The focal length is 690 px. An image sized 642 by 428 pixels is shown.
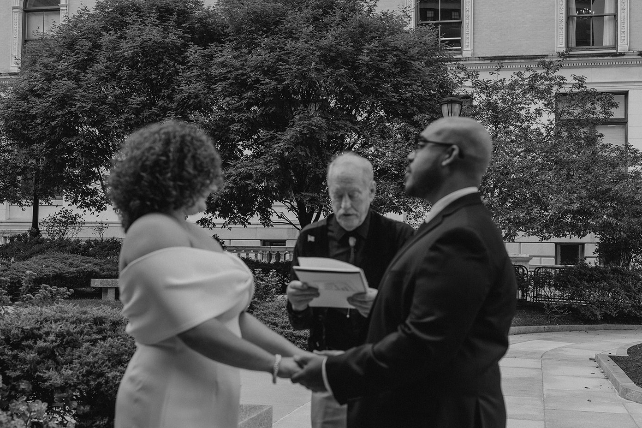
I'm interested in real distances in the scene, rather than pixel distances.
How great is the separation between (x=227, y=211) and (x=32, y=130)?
6.50m

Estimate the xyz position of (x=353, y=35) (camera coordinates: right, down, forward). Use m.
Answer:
(0.90, -4.95, 19.12)

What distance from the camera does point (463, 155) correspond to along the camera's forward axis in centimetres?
262

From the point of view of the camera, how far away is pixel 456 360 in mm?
2399

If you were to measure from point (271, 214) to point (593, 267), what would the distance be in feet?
33.0

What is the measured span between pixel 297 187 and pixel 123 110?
5.80 meters

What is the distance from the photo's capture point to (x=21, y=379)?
493 centimetres

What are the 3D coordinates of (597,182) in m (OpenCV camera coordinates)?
(6.90, -0.78, 17.23)

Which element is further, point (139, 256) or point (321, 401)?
point (321, 401)

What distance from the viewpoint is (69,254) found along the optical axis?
1988 cm

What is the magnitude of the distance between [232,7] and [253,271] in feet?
27.0

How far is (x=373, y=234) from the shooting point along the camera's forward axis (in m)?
4.05

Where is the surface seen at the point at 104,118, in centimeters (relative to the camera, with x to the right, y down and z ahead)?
(-632, -278, 2004)

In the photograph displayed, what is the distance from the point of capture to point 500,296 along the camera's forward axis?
8.08 ft

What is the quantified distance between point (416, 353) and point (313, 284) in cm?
108

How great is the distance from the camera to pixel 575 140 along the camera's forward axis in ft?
61.7

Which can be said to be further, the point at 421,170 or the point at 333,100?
the point at 333,100

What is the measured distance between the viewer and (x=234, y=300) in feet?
8.56

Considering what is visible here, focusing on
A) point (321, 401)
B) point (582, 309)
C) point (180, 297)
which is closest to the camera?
point (180, 297)

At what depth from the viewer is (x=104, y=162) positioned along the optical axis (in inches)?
830

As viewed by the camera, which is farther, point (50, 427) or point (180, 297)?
point (50, 427)

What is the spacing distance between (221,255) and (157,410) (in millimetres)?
616

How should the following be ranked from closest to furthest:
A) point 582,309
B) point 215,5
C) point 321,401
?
point 321,401 < point 582,309 < point 215,5
